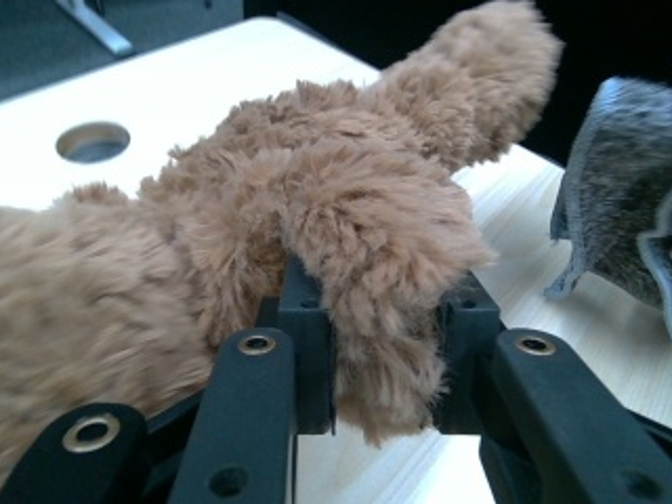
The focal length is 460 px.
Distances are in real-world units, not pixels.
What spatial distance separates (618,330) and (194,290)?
25.8cm

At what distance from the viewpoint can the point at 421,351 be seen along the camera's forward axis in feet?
0.274

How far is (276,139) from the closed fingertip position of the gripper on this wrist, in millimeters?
46

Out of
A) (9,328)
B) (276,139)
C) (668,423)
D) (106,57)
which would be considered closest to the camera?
(9,328)

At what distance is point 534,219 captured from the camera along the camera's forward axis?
31.7 centimetres

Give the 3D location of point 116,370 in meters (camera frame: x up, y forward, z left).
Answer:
(-0.023, 0.088, 0.043)

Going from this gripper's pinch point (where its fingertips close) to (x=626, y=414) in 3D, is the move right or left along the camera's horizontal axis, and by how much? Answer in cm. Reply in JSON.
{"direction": "right", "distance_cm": 2.9}

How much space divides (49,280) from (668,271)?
24.5cm

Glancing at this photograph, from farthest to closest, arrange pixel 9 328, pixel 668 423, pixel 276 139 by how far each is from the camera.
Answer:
pixel 668 423, pixel 276 139, pixel 9 328

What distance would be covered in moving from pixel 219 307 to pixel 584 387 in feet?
0.226

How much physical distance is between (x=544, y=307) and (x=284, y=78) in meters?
0.280

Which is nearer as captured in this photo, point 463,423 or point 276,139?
point 463,423

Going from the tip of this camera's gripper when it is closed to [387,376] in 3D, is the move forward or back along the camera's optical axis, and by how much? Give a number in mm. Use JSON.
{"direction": "back", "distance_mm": 29}

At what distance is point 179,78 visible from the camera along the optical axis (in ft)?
1.247

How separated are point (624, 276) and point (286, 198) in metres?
0.213

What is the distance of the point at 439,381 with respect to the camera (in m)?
0.084

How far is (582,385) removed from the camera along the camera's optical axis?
0.064 m

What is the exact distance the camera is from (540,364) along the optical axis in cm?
6.8

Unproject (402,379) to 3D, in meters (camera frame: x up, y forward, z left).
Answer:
(-0.023, 0.084, -0.012)

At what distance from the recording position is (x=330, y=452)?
20.2 cm

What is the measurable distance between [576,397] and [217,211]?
8.2 centimetres

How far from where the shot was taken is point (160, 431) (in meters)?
0.066

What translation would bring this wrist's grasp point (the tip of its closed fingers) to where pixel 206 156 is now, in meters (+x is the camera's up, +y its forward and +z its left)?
(0.033, 0.006, 0.042)

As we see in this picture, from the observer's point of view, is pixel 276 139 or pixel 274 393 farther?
pixel 276 139

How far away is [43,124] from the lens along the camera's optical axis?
0.325 meters

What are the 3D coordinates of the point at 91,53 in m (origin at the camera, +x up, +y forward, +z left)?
(0.703, 1.591, 0.867)
